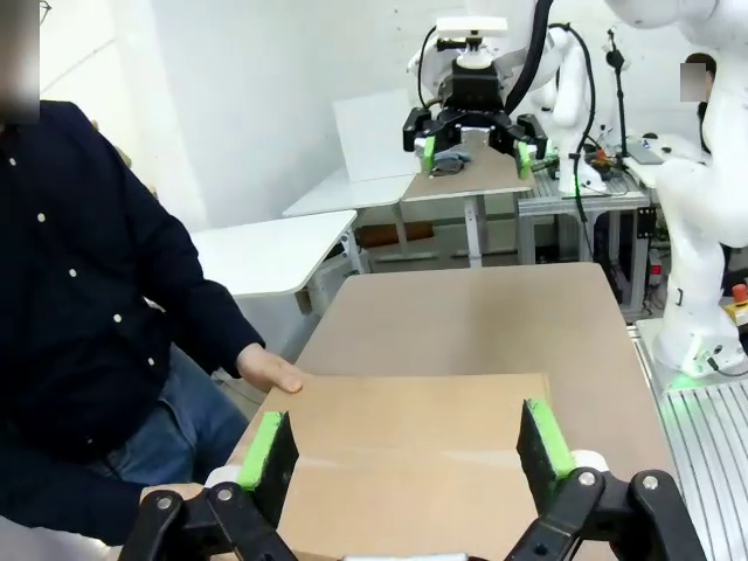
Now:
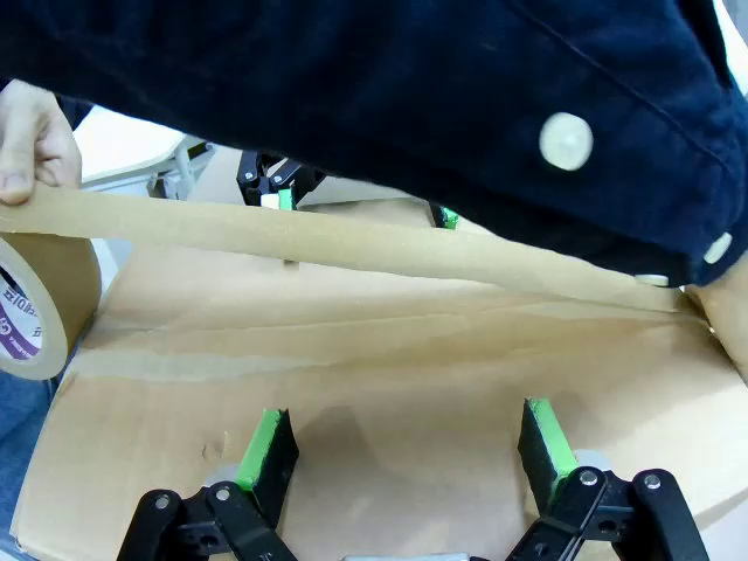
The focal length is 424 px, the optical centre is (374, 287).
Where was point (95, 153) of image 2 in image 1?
[244, 272]
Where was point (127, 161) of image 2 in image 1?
[271, 286]
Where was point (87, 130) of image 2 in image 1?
[236, 242]
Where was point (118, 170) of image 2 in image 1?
[263, 293]
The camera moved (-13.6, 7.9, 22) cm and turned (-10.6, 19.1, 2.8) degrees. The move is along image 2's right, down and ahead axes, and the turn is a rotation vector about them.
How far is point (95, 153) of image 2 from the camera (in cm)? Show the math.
Match in image 1: (244, 272)
Lens distortion: too large to triangulate
Depth ≈ 78.3 cm
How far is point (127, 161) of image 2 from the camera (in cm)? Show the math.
Match in image 1: (271, 286)
Lens distortion: too large to triangulate
Depth ≈ 71.5 cm
